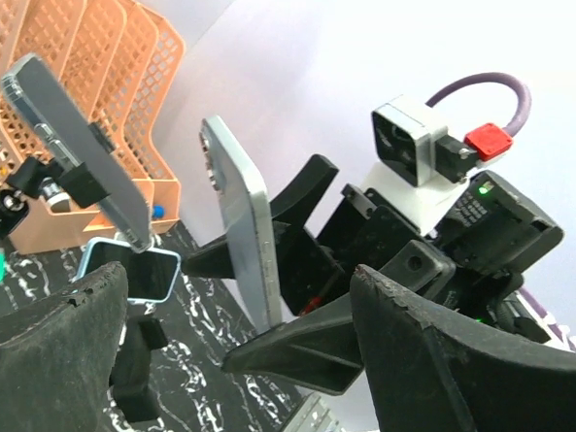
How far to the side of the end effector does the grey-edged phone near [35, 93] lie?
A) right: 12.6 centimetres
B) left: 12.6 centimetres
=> B) left: 12.6 centimetres
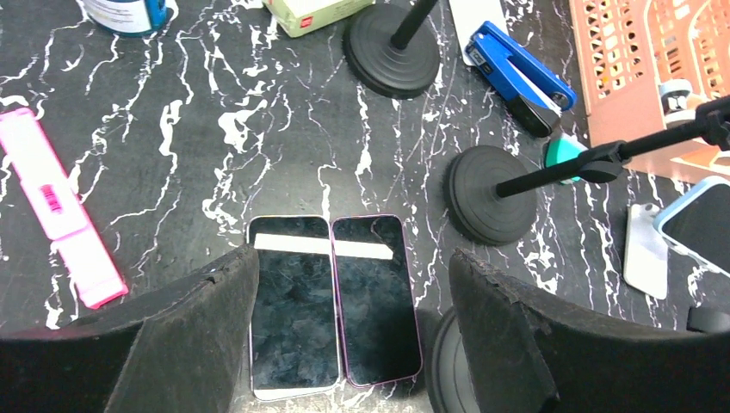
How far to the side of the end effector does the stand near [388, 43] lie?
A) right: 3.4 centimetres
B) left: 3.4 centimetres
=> A) right: 3.4 centimetres
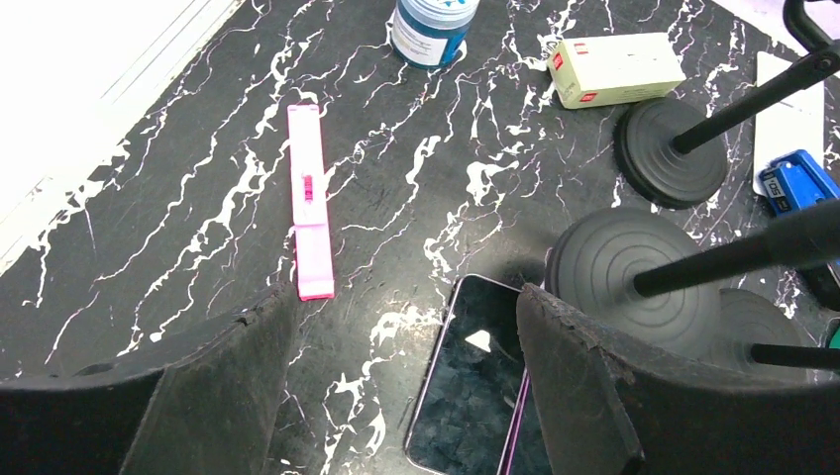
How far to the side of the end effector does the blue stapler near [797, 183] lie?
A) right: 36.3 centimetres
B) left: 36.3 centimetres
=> A) right: 36.3 centimetres
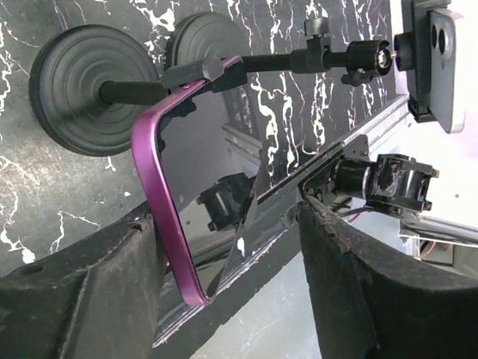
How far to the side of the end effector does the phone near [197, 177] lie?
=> left: 1.3 centimetres
